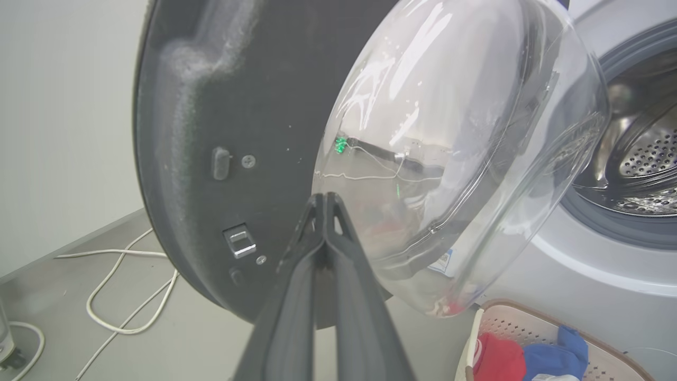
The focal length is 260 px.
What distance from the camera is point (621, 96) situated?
0.340 metres

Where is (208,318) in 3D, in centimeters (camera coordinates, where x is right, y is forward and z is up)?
(-30.3, 60.3, -32.1)

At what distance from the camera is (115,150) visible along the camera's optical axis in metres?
0.576

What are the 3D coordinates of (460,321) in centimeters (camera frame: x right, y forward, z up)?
(29.6, 60.5, -32.9)

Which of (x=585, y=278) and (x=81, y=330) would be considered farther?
(x=81, y=330)

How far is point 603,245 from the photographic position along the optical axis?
0.431 m

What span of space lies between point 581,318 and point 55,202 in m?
1.110

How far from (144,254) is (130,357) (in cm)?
30.0

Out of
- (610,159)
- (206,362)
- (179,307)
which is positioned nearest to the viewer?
(610,159)

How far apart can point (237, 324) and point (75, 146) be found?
1.692 feet

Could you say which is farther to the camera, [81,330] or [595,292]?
[81,330]

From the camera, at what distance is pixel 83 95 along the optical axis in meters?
0.495

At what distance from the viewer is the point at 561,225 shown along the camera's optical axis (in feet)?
1.500

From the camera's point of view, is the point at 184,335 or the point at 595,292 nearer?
the point at 595,292

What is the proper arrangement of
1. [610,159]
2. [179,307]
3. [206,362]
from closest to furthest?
[610,159]
[206,362]
[179,307]

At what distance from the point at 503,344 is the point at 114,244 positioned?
1.051 m

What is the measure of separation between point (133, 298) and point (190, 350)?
0.731ft

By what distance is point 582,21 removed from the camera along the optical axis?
32.7 centimetres

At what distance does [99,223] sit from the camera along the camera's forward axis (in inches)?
24.16

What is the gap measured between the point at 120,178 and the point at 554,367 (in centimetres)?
98.2

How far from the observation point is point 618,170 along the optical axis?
1.297ft

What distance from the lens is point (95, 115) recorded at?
520 millimetres

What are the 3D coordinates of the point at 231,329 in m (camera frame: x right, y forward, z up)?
(-0.239, 0.584, -0.336)
